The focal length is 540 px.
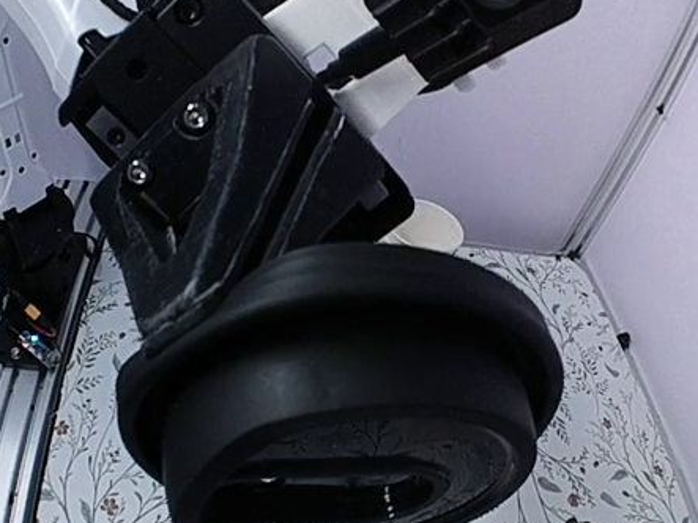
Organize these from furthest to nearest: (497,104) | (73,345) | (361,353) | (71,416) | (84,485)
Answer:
(497,104), (73,345), (71,416), (84,485), (361,353)

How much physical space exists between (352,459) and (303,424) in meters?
0.016

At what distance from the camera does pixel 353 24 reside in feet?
0.466

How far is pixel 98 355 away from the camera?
504 millimetres

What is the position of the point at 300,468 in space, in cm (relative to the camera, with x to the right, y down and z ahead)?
(-0.8, 3.3, 8.1)

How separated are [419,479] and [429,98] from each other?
0.634 m

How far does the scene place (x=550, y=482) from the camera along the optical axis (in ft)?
1.680

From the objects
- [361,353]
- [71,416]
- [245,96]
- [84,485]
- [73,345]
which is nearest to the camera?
[361,353]

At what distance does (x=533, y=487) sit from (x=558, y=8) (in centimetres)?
50.9

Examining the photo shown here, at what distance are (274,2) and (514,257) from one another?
0.655 m

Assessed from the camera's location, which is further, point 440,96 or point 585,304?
point 585,304

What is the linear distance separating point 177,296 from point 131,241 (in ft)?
0.122

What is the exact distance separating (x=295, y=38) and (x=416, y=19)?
38 mm

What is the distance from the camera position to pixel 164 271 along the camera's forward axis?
3.52 inches

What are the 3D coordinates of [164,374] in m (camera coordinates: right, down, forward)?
(-0.029, 0.017, 0.079)

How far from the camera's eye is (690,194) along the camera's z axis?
2.037 ft

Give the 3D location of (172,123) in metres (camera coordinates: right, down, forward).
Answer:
(-0.043, -0.034, 0.124)

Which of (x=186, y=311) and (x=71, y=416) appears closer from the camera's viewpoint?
(x=186, y=311)

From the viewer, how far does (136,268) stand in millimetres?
100

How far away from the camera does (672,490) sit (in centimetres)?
53.1

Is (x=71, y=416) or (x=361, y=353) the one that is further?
(x=71, y=416)

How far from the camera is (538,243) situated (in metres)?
0.873

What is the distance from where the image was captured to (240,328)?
0.075 m
